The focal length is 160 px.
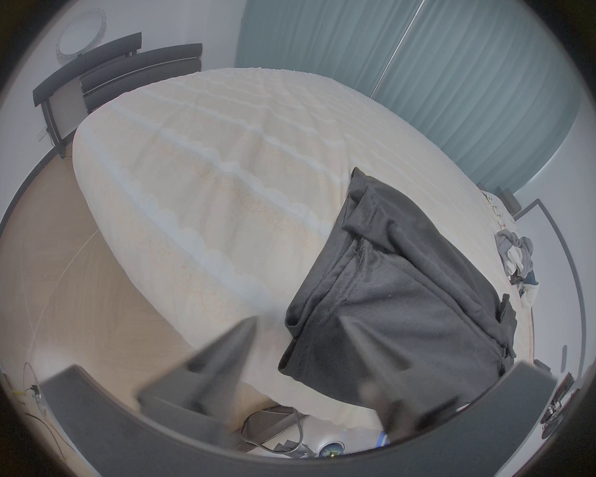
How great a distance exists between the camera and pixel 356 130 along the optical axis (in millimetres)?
293

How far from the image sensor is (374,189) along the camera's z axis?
0.169m

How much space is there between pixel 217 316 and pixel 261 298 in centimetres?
3.0

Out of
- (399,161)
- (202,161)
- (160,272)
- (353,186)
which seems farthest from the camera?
(399,161)

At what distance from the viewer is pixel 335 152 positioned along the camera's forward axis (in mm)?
206

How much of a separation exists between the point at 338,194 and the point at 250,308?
0.137 m

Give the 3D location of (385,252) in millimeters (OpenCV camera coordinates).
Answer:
(85, 13, 144)

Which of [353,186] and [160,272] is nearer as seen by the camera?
[160,272]

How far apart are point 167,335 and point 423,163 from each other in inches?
23.27

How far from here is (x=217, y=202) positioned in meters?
0.119

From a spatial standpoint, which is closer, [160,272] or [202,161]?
[160,272]

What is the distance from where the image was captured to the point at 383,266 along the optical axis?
0.148 metres

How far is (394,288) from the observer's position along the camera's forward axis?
141mm

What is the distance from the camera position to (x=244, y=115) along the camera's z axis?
195 mm

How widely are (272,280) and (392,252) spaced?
0.385 ft

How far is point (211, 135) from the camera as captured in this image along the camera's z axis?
155 millimetres

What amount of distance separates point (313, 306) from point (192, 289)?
0.082m

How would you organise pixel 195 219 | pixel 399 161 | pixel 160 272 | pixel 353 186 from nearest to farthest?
pixel 160 272 < pixel 195 219 < pixel 353 186 < pixel 399 161

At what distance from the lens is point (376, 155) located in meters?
0.255

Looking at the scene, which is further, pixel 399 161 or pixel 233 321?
pixel 399 161

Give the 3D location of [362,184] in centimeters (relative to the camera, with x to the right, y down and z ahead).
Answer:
(7.4, -6.2, 17.2)

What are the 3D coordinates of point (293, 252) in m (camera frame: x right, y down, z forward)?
(-0.003, 0.010, 0.119)

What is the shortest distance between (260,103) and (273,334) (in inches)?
13.35
